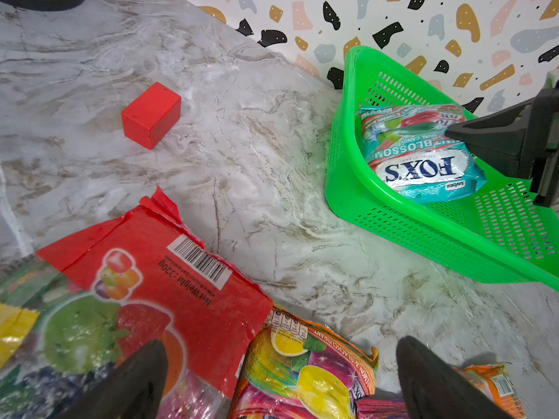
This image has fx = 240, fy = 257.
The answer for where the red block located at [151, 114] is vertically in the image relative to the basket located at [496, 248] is up.
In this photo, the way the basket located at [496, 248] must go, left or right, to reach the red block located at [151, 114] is left.
